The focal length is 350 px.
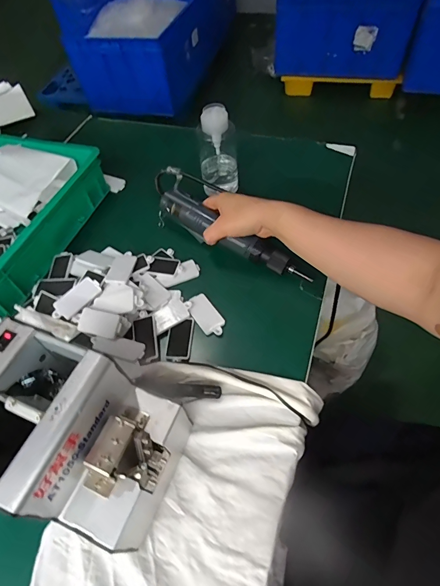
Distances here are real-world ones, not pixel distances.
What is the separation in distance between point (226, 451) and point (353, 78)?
2.039 m

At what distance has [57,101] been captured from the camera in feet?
6.177

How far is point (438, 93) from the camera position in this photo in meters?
1.775

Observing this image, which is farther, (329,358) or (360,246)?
(329,358)

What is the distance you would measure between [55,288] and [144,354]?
17.7cm

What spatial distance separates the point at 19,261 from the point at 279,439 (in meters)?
0.417

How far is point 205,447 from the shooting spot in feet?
1.268

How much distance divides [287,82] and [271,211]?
1832 mm

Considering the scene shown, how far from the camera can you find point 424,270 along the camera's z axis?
1.169 feet

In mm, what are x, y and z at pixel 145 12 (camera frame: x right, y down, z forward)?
(-358, -1344, 1677)

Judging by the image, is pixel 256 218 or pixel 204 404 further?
pixel 256 218

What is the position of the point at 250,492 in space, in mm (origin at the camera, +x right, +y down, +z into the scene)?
(31, 203, 357)

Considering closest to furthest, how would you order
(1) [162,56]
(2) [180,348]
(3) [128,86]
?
(2) [180,348] → (1) [162,56] → (3) [128,86]

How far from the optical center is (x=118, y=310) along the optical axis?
45.9cm

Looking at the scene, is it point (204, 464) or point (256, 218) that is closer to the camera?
point (204, 464)

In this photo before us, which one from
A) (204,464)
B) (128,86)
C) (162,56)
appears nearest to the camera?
(204,464)

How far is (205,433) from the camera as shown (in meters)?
0.393

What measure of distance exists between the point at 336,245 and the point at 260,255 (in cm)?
11.8

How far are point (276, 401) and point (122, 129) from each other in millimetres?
667

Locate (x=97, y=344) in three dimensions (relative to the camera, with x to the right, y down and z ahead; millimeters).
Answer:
(-155, 65, 445)

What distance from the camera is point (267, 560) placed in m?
0.326

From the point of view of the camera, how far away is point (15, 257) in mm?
485

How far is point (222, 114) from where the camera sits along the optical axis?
0.522 m
